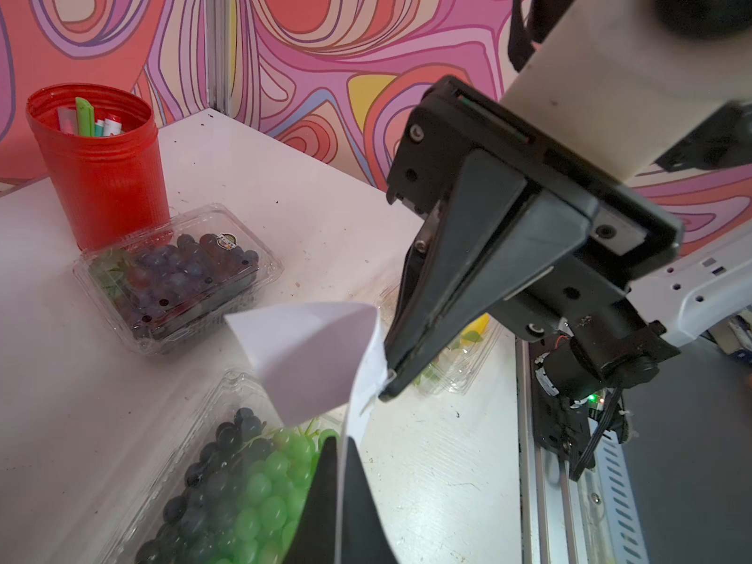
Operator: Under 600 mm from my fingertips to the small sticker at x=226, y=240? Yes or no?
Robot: yes
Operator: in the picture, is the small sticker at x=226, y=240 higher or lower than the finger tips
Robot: higher
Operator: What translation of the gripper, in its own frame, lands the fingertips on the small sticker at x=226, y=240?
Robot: left 12.5 cm, down 4.0 cm, forward 27.8 cm
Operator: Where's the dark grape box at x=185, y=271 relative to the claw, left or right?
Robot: left
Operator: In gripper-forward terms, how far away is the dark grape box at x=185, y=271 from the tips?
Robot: about 22.8 cm
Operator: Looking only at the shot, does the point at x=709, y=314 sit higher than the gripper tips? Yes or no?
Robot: yes
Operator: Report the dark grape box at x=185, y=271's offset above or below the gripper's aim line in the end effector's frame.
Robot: down 5.3 cm
